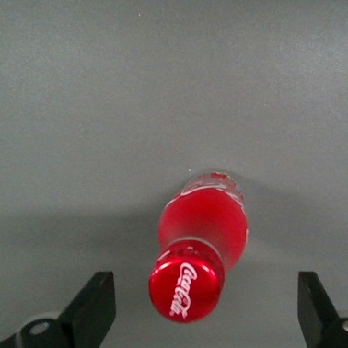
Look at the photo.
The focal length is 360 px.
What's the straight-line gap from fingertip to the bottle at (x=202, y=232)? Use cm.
Approx. 2.5 centimeters.

